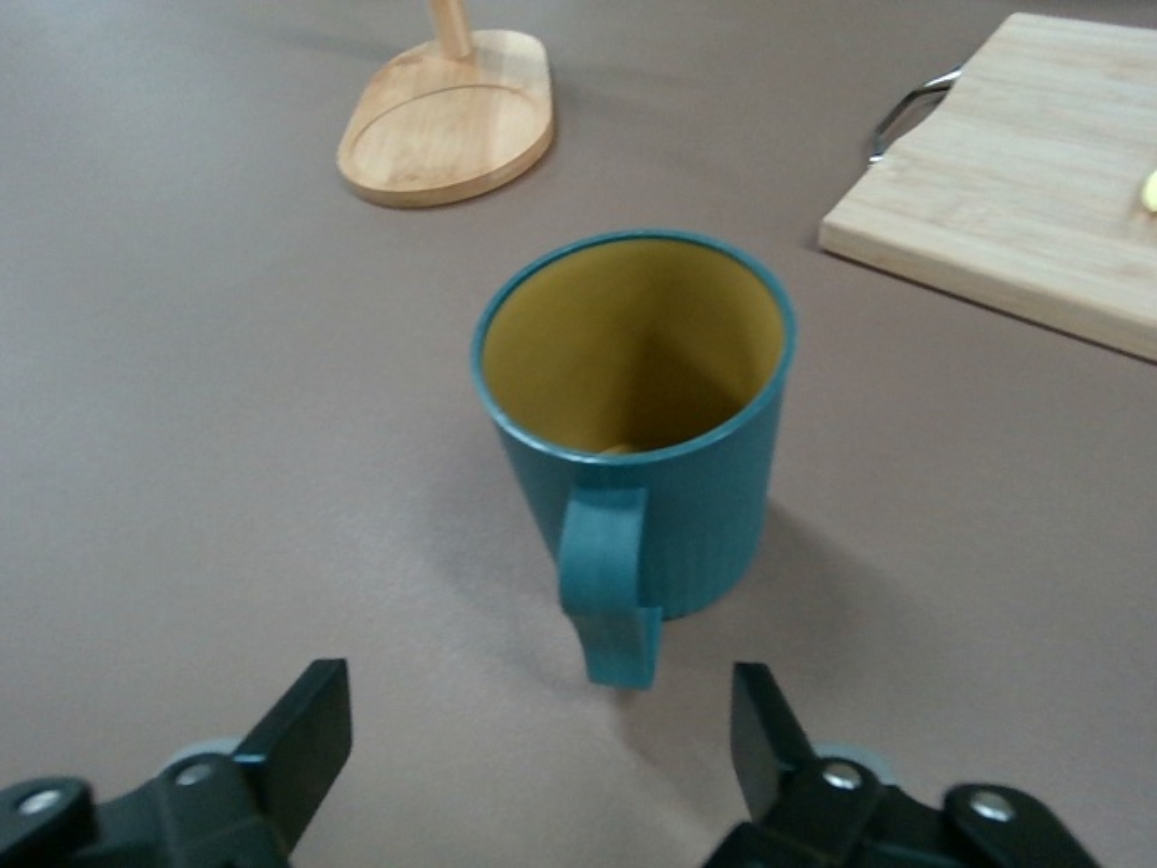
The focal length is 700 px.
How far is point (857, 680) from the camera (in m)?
0.21
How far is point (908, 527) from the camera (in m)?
0.24
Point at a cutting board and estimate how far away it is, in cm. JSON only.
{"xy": [1006, 207], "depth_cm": 31.2}
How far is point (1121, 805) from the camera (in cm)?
18.3
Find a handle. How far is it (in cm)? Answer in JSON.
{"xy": [601, 547], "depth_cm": 15.7}
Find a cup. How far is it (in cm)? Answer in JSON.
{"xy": [633, 353], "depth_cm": 23.9}
